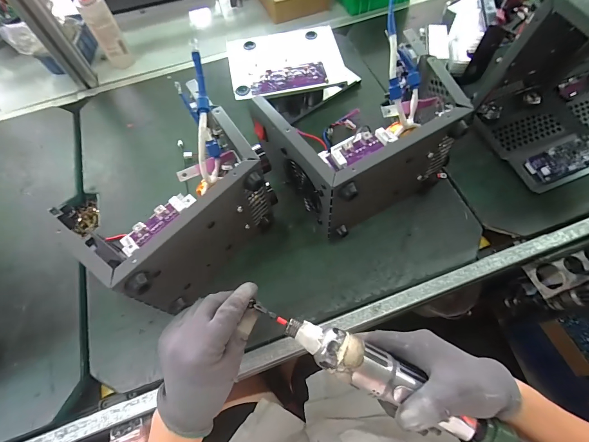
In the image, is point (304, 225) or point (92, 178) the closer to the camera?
point (304, 225)

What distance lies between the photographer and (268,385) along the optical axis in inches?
23.88

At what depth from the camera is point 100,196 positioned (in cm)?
52.5

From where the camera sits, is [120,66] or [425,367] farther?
[120,66]

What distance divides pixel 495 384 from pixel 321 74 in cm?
49.7

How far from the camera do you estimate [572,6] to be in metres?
0.340

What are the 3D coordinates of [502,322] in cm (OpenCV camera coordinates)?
(66.2, 32.3, 96.0)

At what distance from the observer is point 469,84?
579 millimetres

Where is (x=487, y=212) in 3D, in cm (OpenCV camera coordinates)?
(30.3, -1.3, 47.4)

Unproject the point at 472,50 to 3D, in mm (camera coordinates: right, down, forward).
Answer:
(314, -300, 531)

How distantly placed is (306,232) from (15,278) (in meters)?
0.457

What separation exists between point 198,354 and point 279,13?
73.8cm

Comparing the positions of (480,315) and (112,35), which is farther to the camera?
(480,315)

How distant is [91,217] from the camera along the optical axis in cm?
54.9

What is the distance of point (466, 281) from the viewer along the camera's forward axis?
1.399 ft

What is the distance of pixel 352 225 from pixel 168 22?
0.738m

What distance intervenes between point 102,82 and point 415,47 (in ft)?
2.085

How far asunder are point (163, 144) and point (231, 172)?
294mm

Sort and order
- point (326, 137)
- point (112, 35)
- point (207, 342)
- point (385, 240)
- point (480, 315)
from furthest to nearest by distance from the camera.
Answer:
point (480, 315)
point (112, 35)
point (326, 137)
point (385, 240)
point (207, 342)

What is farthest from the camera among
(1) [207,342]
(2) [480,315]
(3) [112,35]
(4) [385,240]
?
(2) [480,315]

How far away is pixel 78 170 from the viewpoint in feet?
1.826

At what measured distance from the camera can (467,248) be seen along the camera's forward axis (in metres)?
0.441

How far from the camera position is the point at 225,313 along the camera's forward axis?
28.0cm
